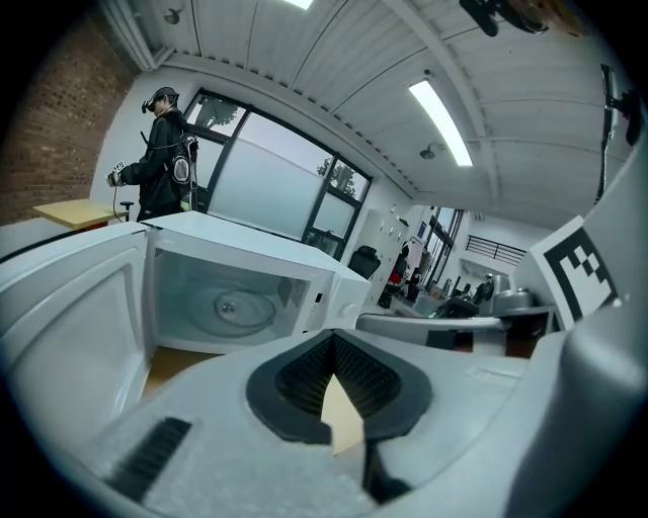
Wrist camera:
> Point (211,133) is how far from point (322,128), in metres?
1.82
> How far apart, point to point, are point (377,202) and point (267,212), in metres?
2.13
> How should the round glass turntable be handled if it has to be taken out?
Lift it gently by the rim, keeping it level.
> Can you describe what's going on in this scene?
A gripper is in front of a white microwave in a bright room with a brick wall and large windows. Someone in dark clothing, with a device on their head, stands behind the microwave. More furniture and equipment can be seen further back on the right.
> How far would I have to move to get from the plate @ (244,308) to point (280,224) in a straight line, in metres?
2.35
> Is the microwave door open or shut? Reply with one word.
Open
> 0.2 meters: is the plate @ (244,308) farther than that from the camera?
Yes
